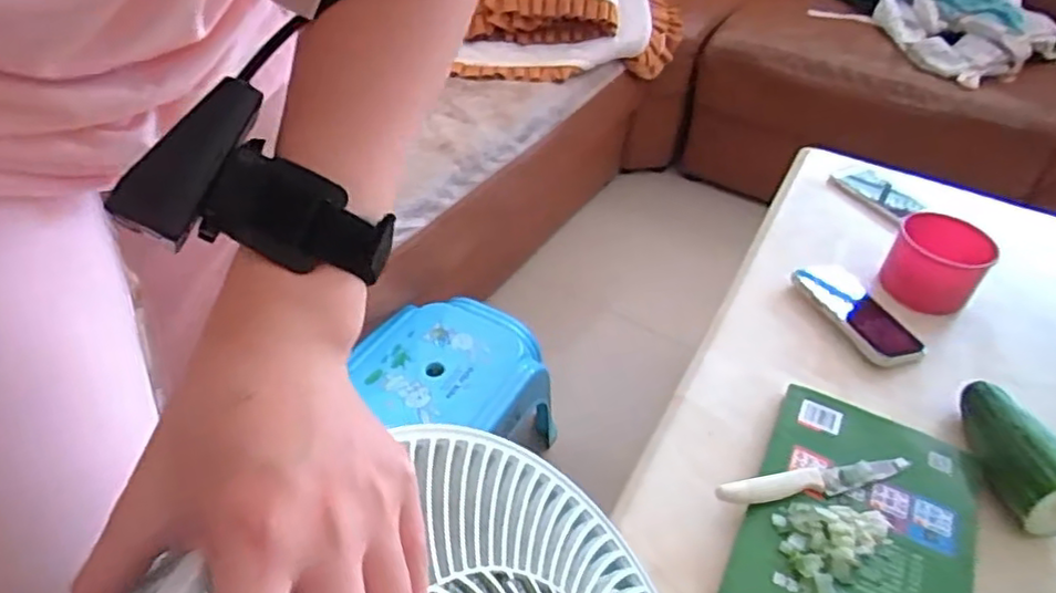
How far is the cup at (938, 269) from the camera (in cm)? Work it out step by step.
Edges: (960, 219), (916, 311)
Real size across the view ≈ 11.0 cm
Size in the image = √((960 − 916)² + (311 − 219)²) = 102 px
Focal length ≈ 710 px
Depth = focal length × real size / size in the image = 710 × 11.0 / 102 = 76.6 cm
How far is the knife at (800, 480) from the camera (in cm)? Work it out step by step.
Edges: (715, 490), (907, 468)
Real size across the view ≈ 15.4 cm
Size in the image = √((907 − 715)² + (490 − 468)²) = 193 px
Depth = focal length × real size / size in the image = 710 × 15.4 / 193 = 56.7 cm
